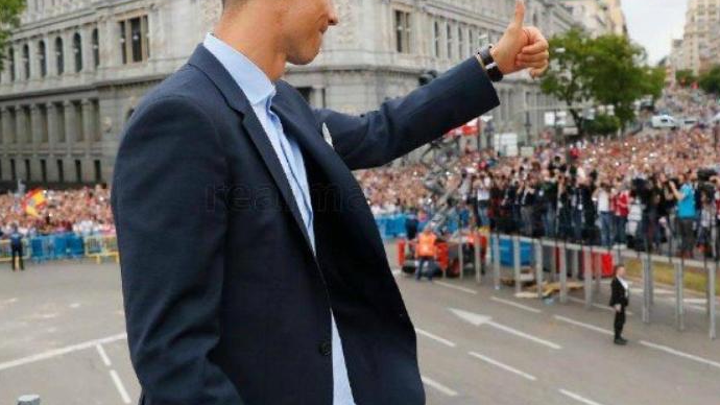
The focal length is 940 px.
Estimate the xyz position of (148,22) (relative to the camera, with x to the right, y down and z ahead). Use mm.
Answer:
(-13232, -11277, 57962)

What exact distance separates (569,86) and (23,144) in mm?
43576

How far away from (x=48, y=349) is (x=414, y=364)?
19.0 metres

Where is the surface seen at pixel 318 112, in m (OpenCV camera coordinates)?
(-0.12, -0.27, 2.80)

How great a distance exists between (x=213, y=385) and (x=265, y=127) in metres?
0.64

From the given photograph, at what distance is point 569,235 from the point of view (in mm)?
24838

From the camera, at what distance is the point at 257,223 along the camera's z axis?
208cm

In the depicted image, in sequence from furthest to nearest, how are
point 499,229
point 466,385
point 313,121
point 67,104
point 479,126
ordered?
1. point 67,104
2. point 479,126
3. point 499,229
4. point 466,385
5. point 313,121

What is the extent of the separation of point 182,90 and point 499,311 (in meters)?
22.1

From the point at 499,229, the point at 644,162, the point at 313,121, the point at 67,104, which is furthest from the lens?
the point at 67,104

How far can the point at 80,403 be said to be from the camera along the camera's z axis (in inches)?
618

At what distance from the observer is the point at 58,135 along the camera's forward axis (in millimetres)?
68134

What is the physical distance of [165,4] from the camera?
5664cm

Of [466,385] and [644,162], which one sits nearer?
[466,385]

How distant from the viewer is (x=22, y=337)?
21.4 meters

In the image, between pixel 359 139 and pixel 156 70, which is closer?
pixel 359 139

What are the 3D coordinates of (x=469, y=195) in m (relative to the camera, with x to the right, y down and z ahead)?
(3.53, -0.22, 30.56)

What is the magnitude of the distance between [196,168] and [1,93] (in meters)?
78.6

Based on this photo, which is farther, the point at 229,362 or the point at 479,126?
the point at 479,126

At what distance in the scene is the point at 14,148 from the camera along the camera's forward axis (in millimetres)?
73456

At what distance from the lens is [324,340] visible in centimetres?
221

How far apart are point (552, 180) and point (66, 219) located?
20631 millimetres

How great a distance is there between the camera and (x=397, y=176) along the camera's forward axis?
152ft
